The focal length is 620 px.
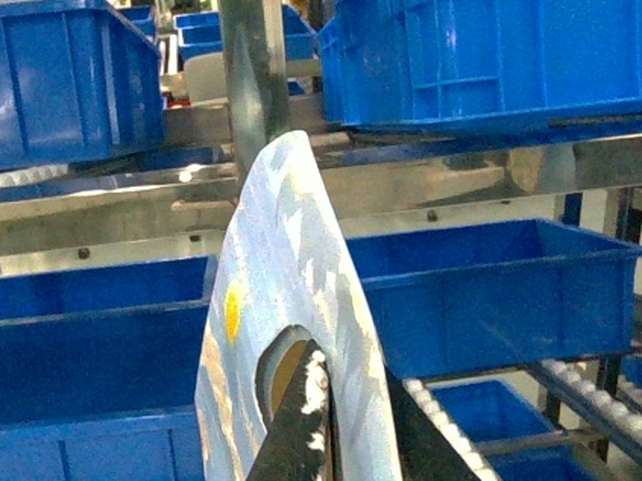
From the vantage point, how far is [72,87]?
64.6cm

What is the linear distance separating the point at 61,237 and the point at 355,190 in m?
0.20

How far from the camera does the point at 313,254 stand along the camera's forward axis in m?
0.10

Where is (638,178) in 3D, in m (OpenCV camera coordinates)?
(0.221, -0.044, 0.438)

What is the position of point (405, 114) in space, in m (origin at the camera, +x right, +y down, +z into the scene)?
(0.062, -0.092, 0.446)

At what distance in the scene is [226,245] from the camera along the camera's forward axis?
0.504ft

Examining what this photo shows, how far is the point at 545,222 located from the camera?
1207 millimetres

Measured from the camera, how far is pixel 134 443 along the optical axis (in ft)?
1.79

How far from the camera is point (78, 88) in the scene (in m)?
0.65

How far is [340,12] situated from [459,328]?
54.3 cm

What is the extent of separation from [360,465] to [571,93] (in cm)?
38.7

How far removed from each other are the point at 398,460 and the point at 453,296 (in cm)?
89.8

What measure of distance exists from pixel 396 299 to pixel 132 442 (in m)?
0.49

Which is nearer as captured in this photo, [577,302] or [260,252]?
[260,252]

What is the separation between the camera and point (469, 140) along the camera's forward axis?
443 millimetres

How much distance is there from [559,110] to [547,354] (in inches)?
26.69

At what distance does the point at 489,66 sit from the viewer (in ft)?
1.31

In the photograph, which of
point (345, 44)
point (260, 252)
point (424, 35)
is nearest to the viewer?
point (260, 252)

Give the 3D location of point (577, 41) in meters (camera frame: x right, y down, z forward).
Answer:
(0.166, -0.130, 0.402)

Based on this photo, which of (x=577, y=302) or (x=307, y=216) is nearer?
(x=307, y=216)

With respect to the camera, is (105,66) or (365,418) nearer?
(365,418)

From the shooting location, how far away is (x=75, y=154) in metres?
0.67

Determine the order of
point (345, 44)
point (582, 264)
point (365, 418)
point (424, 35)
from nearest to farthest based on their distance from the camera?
point (365, 418) < point (424, 35) < point (345, 44) < point (582, 264)
